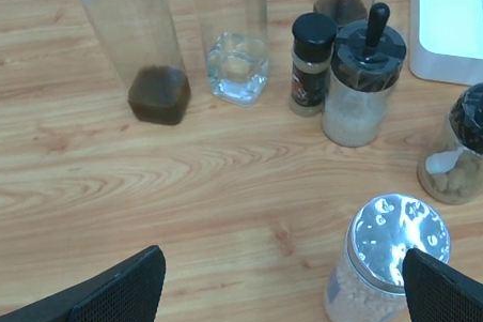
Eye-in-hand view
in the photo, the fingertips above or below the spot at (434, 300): above
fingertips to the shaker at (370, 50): 10.1 inches
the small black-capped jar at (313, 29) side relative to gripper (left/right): right
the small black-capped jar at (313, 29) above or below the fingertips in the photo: above
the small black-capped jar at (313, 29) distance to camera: 14.4 inches
